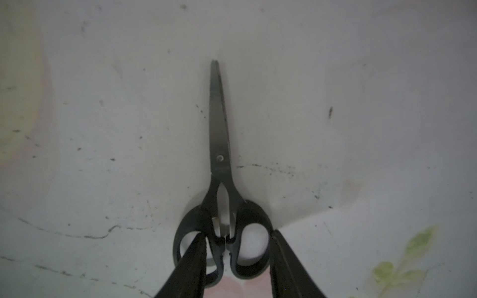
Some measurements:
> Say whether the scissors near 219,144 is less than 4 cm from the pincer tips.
No
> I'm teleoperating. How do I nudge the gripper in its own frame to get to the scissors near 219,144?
Left 0.9 cm, then up 5.4 cm, then forward 0.8 cm
